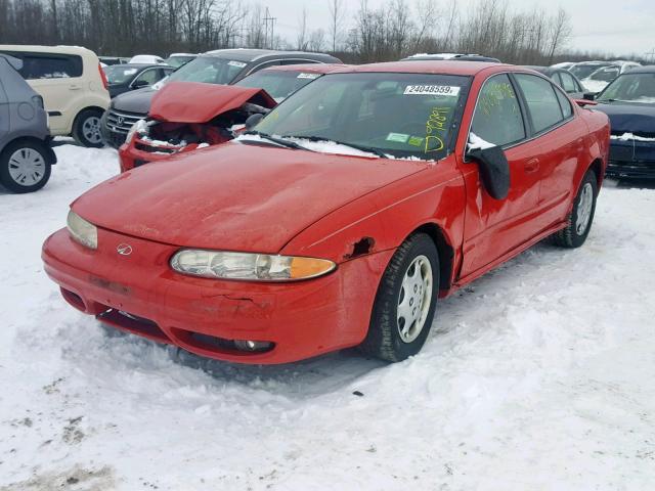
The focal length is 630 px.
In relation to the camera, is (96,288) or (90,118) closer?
(96,288)

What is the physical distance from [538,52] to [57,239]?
43.8 meters

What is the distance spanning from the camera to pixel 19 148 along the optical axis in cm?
704

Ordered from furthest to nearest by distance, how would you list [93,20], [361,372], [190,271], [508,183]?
[93,20] → [508,183] → [361,372] → [190,271]

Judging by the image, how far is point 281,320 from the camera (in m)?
2.57

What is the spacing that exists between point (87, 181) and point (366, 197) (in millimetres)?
5927

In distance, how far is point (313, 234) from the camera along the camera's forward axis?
2.67 m

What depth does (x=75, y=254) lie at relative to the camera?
10.0ft

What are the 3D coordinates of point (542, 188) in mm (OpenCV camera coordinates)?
(1512, -399, 4395)

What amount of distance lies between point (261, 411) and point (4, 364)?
134 cm

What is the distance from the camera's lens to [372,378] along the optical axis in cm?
304

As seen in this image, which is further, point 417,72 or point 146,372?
point 417,72

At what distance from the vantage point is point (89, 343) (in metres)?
3.33

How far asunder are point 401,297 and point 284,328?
30.7 inches

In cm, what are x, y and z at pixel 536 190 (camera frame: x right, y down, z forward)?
(144, -38, 430)

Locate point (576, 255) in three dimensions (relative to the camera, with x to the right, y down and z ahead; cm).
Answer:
(208, 8, 523)

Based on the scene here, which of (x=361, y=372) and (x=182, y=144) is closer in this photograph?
(x=361, y=372)

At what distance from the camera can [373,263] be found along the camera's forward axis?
2.85 metres

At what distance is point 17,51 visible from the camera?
31.6 feet

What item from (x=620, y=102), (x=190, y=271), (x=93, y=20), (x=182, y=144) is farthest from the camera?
(x=93, y=20)

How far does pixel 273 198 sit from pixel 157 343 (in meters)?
1.05

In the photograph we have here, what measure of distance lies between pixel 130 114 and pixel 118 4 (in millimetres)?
33222

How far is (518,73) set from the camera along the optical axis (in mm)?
4598
